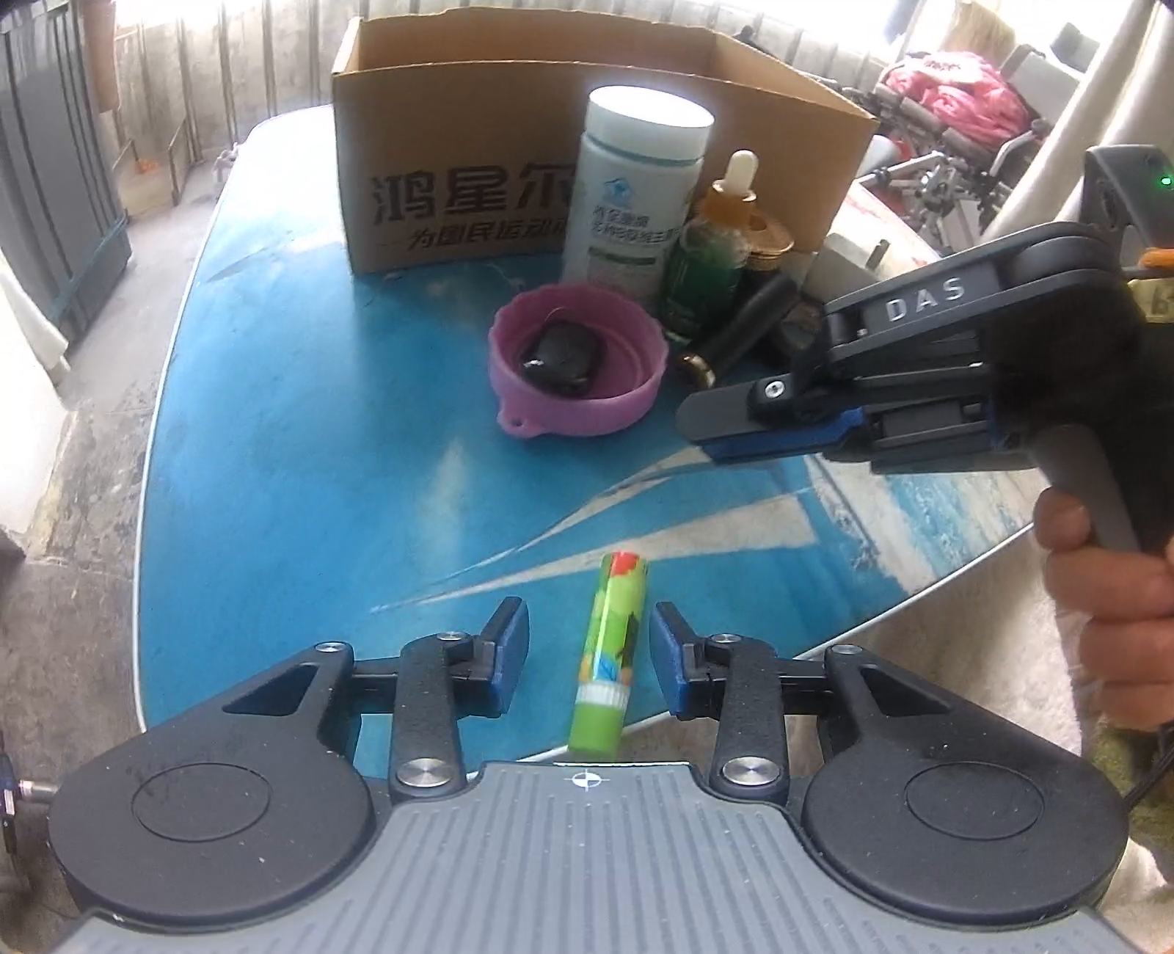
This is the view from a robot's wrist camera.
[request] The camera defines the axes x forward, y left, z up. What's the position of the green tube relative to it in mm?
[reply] 144, -6, -46
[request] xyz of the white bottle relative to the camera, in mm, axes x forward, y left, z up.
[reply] 186, -19, 113
